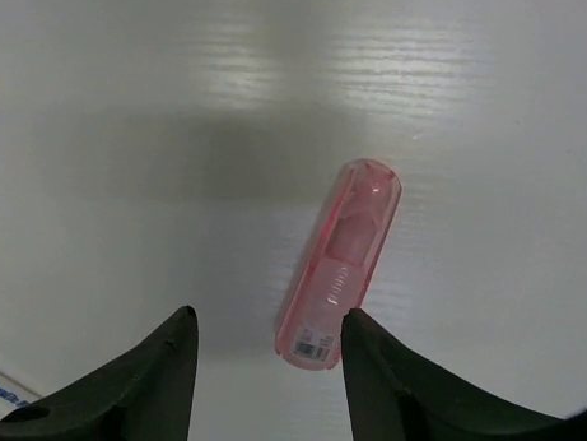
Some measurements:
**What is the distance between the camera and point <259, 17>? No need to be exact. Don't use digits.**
Seventeen centimetres

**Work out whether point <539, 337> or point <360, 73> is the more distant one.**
Point <539, 337>

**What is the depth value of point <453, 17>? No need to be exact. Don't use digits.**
Seventeen centimetres

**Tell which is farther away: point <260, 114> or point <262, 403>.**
Point <262, 403>

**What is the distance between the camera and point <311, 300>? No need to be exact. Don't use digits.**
Twenty centimetres

